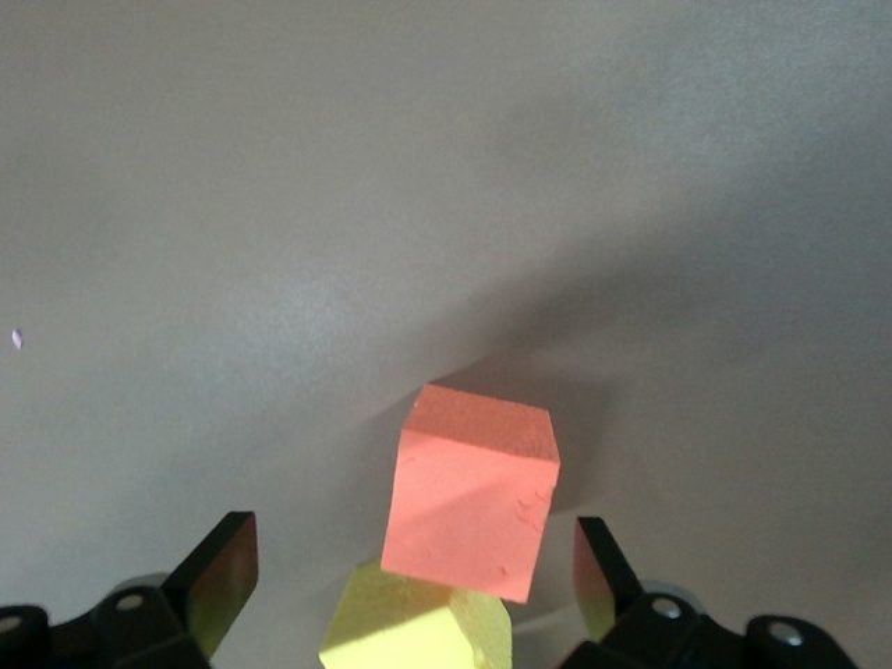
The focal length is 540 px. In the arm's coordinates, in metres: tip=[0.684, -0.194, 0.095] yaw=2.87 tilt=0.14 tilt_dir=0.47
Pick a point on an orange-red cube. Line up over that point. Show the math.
Orange-red cube: at (466, 510)
Going straight down, the gripper lands at: (434, 486)
Error right in the picture ≈ 0.012 m
Error up in the picture ≈ -0.010 m
Picture right, in the arm's axes = (cos(yaw), sin(yaw)) = (cos(2.87), sin(2.87)) = (-0.963, 0.268)
Picture up, in the arm's axes = (-sin(yaw), cos(yaw)) = (-0.268, -0.963)
Move = error right × picture right + error up × picture up = 0.012 × (-0.963, 0.268) + (-0.010) × (-0.268, -0.963) = (-0.009, 0.013) m
Target = tip + move = (0.684, -0.194) + (-0.009, 0.013) = (0.675, -0.181) m
Length of the move = √((-0.009)² + 0.013²) = 0.016 m
Lined up before the move (within 0.02 m)? 0.016 < 0.02, so yes
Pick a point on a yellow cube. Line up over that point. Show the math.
Yellow cube: at (416, 632)
Going straight down, the gripper lands at: (434, 486)
Error right in the picture ≈ -0.010 m
Error up in the picture ≈ -0.066 m
Picture right, in the arm's axes = (cos(yaw), sin(yaw)) = (cos(2.87), sin(2.87)) = (-0.963, 0.268)
Picture up, in the arm's axes = (-sin(yaw), cos(yaw)) = (-0.268, -0.963)
Move = error right × picture right + error up × picture up = -0.010 × (-0.963, 0.268) + (-0.066) × (-0.268, -0.963) = (0.027, 0.061) m
Target = tip + move = (0.684, -0.194) + (0.027, 0.061) = (0.711, -0.133) m
Length of the move = √(0.027² + 0.061²) = 0.067 m
Lined up before the move (within 0.02 m)? 0.067 ≥ 0.02, so no
